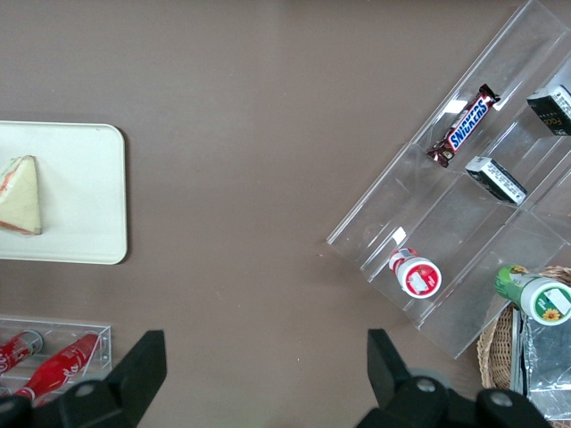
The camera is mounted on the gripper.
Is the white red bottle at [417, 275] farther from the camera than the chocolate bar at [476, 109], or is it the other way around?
The chocolate bar
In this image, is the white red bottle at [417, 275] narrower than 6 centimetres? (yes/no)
Yes
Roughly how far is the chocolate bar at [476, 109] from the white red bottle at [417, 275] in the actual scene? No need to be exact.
27 centimetres
